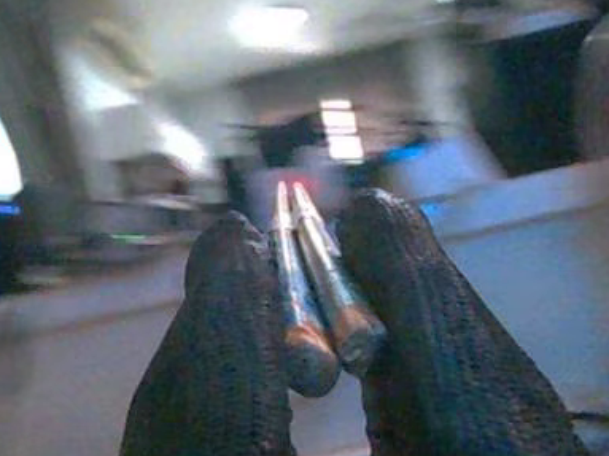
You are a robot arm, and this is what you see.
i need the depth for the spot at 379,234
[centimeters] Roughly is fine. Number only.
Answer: 8
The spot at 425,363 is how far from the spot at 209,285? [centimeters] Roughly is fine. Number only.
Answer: 3
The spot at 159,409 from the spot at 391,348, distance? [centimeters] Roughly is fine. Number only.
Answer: 3
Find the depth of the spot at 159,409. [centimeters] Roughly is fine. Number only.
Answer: 6
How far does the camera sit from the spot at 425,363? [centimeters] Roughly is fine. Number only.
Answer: 7
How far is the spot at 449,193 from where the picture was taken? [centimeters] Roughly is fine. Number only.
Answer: 55
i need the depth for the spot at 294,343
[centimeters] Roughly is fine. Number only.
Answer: 8
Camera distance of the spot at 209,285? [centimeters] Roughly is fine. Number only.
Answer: 8
